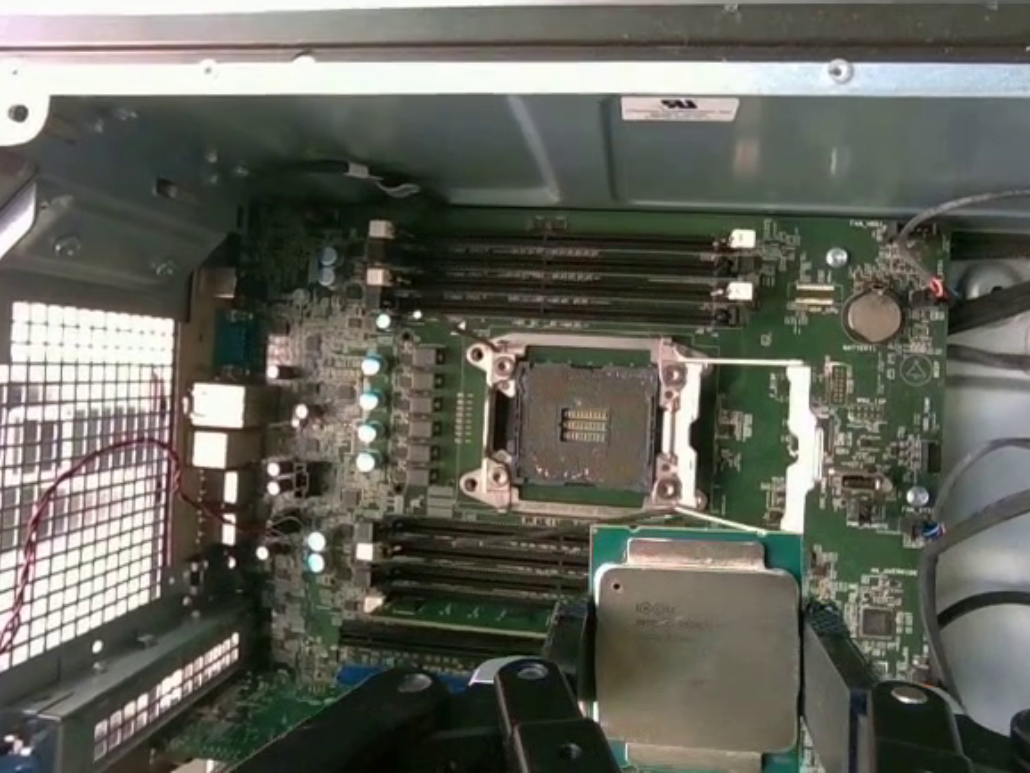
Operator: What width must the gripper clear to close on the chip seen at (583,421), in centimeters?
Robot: 5.8 cm.
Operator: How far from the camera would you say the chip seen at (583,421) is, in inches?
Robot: 11.4 in.
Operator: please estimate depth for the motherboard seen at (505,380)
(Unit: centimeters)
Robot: 29.4 cm.
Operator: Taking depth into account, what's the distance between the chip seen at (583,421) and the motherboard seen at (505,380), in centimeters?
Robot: 3.7 cm.
